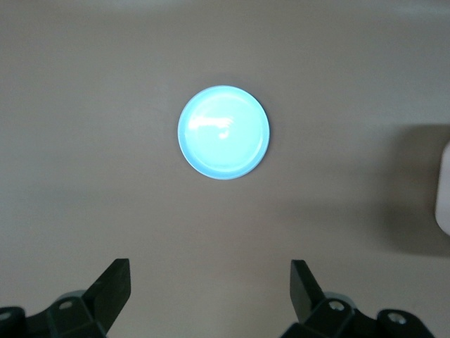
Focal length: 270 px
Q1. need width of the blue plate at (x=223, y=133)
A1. roughly 18.5 cm

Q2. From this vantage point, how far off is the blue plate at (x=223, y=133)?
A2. Looks like 56.1 cm.

